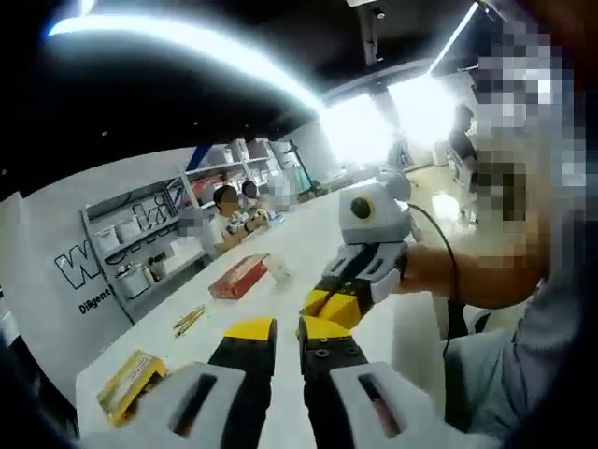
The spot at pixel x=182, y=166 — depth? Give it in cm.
303.5 cm.
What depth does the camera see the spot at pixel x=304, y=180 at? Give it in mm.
2320 mm.
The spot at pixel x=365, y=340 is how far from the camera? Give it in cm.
26.3 cm.
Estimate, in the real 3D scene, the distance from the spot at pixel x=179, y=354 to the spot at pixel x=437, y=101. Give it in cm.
594.6 cm.
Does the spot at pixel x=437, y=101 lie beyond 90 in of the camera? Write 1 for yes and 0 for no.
1
